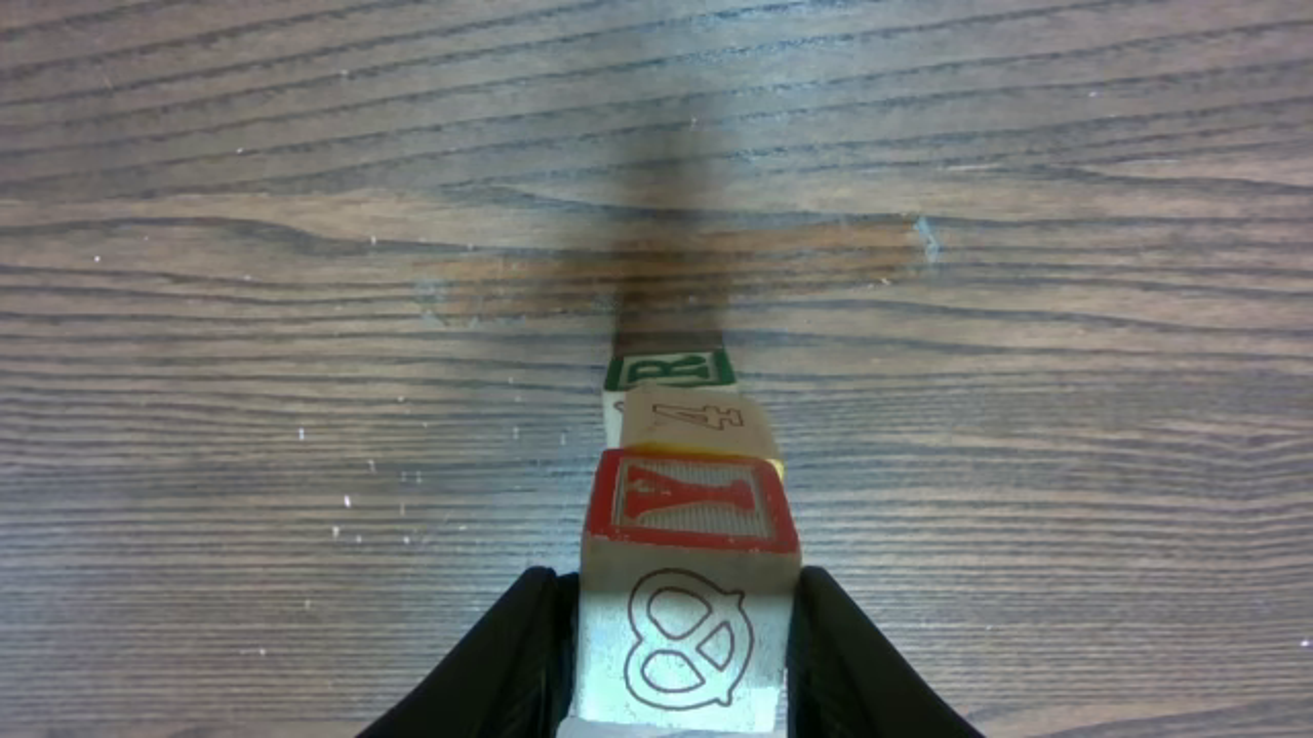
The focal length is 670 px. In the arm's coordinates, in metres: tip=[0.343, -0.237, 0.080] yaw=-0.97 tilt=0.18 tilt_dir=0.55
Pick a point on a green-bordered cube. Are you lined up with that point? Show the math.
Green-bordered cube: pixel (700, 370)
Where the gripper would land: (653, 606)
Offset right in the picture ≈ 0.011 m
Offset up in the picture ≈ 0.014 m
Picture right, in the arm's axes = (cos(yaw), sin(yaw)) = (cos(-0.97), sin(-0.97)) = (0.565, -0.825)
Picture up, in the arm's axes = (-sin(yaw), cos(yaw)) = (0.825, 0.565)
Move = offset right × picture right + offset up × picture up = 0.011 × (0.565, -0.825) + 0.014 × (0.825, 0.565) = (0.018, -0.001) m
Goal = tip + move = (0.343, -0.237) + (0.018, -0.001) = (0.361, -0.238) m
Length of the move = √(0.018² + (-0.001)²) = 0.018 m
Lined up (within 0.02 m)? 0.018 < 0.02, so yes
